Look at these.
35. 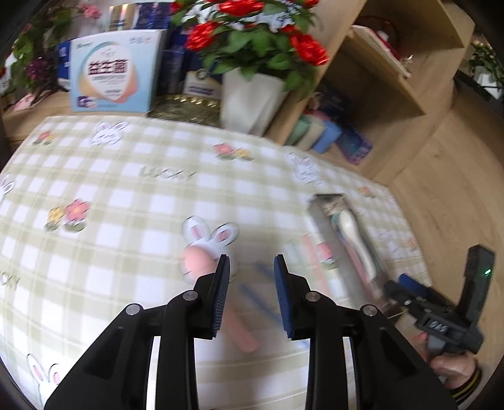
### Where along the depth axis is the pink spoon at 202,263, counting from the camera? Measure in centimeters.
22.9 cm

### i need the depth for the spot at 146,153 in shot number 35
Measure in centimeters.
30.6 cm

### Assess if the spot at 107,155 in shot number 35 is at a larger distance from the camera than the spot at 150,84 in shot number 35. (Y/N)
N

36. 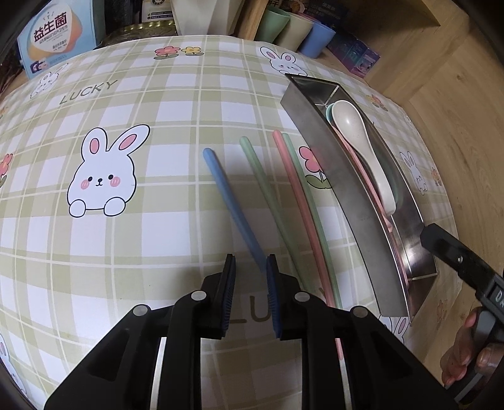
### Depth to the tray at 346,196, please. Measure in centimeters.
16.4 cm

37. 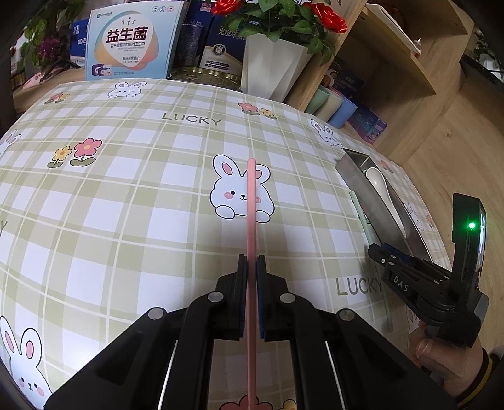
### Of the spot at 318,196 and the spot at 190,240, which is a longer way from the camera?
the spot at 318,196

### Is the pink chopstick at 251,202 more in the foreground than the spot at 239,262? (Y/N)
N

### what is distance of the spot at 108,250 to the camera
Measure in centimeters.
12.5 cm

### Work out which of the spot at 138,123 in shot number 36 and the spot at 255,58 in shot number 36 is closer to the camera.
the spot at 138,123 in shot number 36

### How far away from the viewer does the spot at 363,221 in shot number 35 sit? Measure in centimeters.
42.6 cm

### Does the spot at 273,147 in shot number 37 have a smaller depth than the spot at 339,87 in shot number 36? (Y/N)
N

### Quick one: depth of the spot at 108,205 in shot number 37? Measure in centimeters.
14.6 cm

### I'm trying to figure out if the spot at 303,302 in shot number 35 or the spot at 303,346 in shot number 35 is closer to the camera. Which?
the spot at 303,302 in shot number 35

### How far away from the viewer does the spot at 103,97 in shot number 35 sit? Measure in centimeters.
34.5 cm

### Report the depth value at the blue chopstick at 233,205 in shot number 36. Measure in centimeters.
14.6 cm

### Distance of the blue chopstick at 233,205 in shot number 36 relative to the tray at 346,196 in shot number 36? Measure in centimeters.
10.4 cm

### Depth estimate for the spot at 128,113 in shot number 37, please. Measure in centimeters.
23.0 cm

